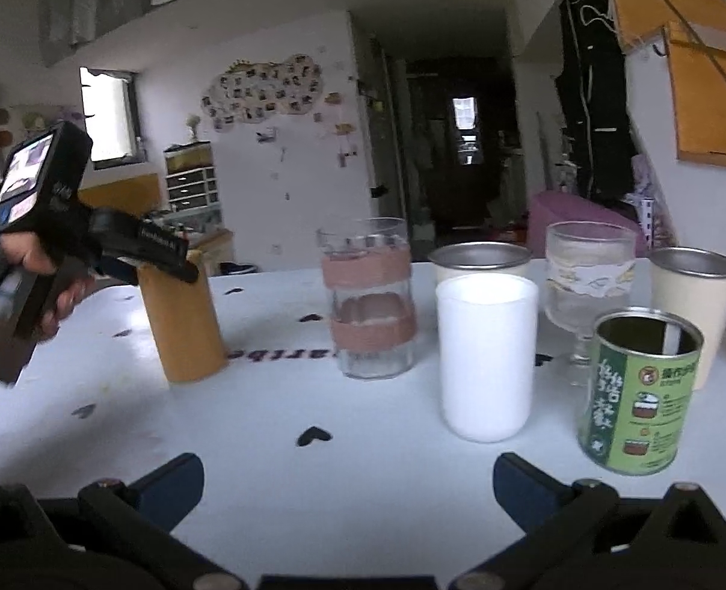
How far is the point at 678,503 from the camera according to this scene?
0.212ft

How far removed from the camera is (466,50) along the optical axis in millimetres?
3849

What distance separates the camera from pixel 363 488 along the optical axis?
25.3cm

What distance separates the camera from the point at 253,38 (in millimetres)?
2741

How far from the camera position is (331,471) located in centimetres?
27.2

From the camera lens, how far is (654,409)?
20.5 cm

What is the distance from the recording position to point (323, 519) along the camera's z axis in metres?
0.23

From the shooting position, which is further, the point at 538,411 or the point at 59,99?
the point at 59,99

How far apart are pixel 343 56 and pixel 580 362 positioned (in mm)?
2881

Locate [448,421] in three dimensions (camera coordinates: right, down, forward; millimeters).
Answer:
(59, 86, 293)

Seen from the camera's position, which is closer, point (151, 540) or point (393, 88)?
point (151, 540)

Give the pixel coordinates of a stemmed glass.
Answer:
[585, 296]

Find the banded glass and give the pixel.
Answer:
(369, 299)

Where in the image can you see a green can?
[636,392]

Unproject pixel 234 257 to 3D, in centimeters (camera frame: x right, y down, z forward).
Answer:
(-96.0, -29.3, 327.8)

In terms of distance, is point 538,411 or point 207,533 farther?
point 538,411

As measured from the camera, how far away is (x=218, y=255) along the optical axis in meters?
3.04

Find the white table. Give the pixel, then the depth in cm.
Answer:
[234, 446], 30.6 cm

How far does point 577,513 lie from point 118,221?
0.995 ft

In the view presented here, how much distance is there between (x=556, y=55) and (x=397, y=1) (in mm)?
1101

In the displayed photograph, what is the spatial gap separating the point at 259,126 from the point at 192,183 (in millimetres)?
637

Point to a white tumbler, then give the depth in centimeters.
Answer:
[483,359], 25.4 centimeters
